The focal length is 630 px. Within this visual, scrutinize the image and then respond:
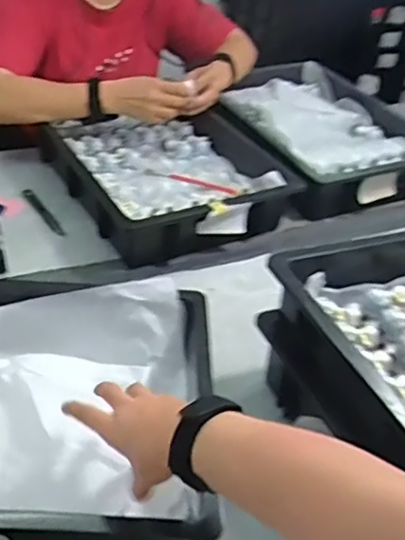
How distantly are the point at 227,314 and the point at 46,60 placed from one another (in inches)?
23.75

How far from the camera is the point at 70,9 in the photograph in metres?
1.115

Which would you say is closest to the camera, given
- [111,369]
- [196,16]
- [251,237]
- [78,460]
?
[78,460]

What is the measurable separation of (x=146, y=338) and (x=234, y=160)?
19.07 inches

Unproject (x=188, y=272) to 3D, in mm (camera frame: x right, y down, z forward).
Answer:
(-21, 4, 915)

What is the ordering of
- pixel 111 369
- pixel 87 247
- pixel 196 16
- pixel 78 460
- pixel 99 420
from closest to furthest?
pixel 99 420
pixel 78 460
pixel 111 369
pixel 87 247
pixel 196 16

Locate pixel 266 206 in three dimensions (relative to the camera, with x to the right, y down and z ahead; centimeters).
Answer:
(9.6, -9.7, 96.5)

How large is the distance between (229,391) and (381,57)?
1.869m

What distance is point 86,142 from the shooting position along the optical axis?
108.4cm

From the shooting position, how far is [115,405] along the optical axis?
53.3cm

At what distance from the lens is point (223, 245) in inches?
38.19

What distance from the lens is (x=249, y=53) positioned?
1.272 meters

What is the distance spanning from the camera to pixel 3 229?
936 mm

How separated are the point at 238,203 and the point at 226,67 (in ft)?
1.129

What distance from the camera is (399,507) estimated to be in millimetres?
317

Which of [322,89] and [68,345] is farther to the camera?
[322,89]

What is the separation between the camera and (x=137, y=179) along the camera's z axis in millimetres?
1047

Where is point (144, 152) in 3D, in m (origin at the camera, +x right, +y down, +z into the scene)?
(-0.103, -0.209, 1.111)

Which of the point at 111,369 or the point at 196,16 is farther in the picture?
the point at 196,16

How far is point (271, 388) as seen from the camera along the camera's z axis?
0.737 meters

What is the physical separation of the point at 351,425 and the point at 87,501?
251 mm

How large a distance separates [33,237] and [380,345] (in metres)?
0.532

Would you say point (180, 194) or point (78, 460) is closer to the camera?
point (78, 460)
